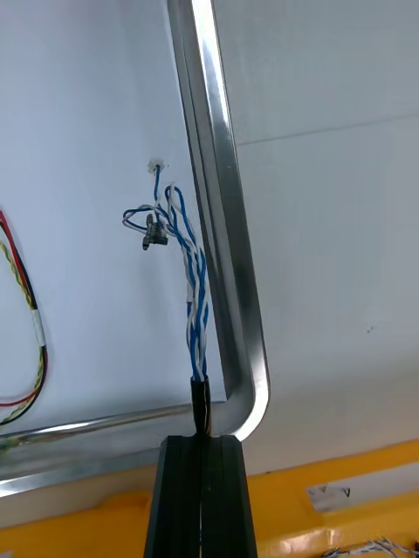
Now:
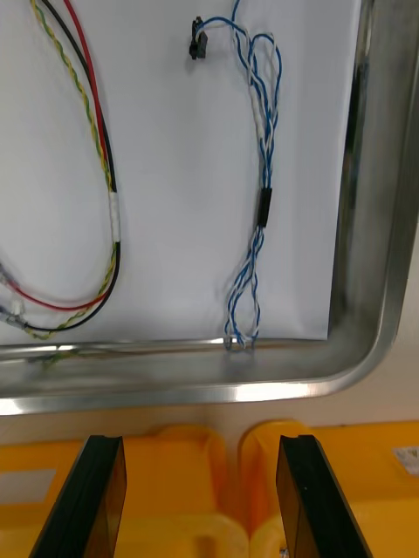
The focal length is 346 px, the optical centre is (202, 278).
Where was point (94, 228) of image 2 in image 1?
[23, 338]
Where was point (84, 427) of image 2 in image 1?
[38, 509]
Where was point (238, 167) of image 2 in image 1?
[126, 277]
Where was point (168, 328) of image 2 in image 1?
[95, 408]
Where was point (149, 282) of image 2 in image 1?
[74, 373]
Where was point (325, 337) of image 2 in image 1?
[225, 400]
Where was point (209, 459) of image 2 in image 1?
[147, 521]
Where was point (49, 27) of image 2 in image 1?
out of view
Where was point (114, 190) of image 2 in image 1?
[35, 308]
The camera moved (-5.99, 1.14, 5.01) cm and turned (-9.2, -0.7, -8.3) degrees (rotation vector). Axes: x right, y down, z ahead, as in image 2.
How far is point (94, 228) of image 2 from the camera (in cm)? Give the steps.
In image 1: (23, 338)
Lens distortion: small
With the camera's turn undone = (23, 338) rotated by (9.2, 0.7, 8.3) degrees = (27, 256)
Parallax in x = 27 - 94 = -67 px
Pixels from centre = 27 - 202 = -175 px
Depth = (focal length · move right - pixels from centre · move ahead) / parallax = (346 · (-5.99) - (-175) · 5.01) / (-67) = (-2072.54 - (-876.75)) / (-67) = -1195.79 / (-67) = 17.8 cm
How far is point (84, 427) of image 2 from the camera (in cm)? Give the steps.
In image 1: (38, 509)
Lens distortion: small
With the camera's turn undone = (38, 509) rotated by (9.2, 0.7, 8.3) degrees = (31, 412)
Parallax in x = 31 - 84 = -53 px
Pixels from centre = 31 - 202 = -171 px
Depth = (focal length · move right - pixels from centre · move ahead) / parallax = (346 · (-5.99) - (-171) · 5.01) / (-53) = (-2072.54 - (-856.71)) / (-53) = -1215.83 / (-53) = 22.9 cm
